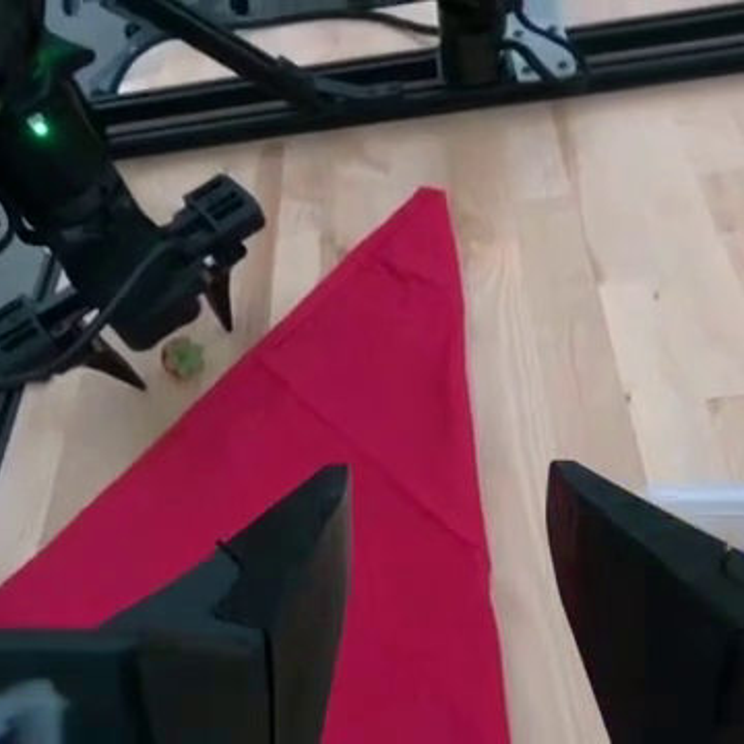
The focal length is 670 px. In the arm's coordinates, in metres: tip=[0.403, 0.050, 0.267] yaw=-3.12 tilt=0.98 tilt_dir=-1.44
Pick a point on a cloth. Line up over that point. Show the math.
Cloth: pixel (346, 391)
Where the gripper would land: (497, 722)
Error right in the image ~ -0.080 m
Error up in the image ~ 0.197 m
Image right, in the arm's axes = (cos(yaw), sin(yaw)) = (cos(-3.12), sin(-3.12)) = (-1.000, -0.022)
Image up, in the arm's axes = (-sin(yaw), cos(yaw)) = (0.022, -1.000)
Move = error right * image right + error up * image up = -0.080 * (-1.000, -0.022) + 0.197 * (0.022, -1.000) = (0.084, -0.195) m
Target = tip + move = (0.403, 0.050) + (0.084, -0.195) = (0.487, -0.145) m
Distance to move = sqrt(0.084**2 + (-0.195)**2) = 0.212 m
Lined up before moving (within 0.02 m)? 0.212 >= 0.02, so no
